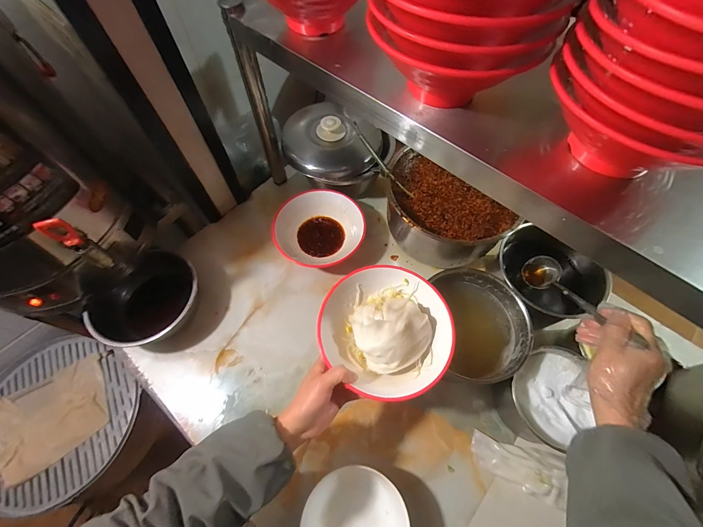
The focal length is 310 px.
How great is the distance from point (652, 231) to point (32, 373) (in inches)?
59.73

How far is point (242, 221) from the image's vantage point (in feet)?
2.571

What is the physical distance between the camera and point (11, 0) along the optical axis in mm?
442

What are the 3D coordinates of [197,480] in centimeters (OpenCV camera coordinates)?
(-17.5, 24.7, 34.7)

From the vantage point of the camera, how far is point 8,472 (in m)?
0.822

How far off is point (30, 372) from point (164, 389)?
2.473 feet

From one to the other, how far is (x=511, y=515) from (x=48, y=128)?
984 millimetres

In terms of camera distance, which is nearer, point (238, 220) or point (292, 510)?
point (292, 510)

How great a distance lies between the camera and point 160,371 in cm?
61.3

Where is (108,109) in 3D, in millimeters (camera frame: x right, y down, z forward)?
(-481, -306, 605)

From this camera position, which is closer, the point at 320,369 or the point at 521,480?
the point at 320,369

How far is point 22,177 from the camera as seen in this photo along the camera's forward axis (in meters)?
0.398

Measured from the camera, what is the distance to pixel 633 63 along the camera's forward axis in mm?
248

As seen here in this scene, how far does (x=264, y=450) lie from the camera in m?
0.362

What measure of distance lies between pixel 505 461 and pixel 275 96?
1.148 m

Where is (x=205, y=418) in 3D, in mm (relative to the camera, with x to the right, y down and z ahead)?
(-274, 292, 573)

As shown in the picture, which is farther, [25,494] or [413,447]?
[25,494]

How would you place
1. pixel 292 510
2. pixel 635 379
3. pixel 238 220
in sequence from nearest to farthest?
1. pixel 635 379
2. pixel 292 510
3. pixel 238 220

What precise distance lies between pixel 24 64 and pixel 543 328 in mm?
989

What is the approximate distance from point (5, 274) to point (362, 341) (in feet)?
1.759

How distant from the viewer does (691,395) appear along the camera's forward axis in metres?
0.550

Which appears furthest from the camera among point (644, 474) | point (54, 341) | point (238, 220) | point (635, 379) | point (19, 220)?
point (54, 341)

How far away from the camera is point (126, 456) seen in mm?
854
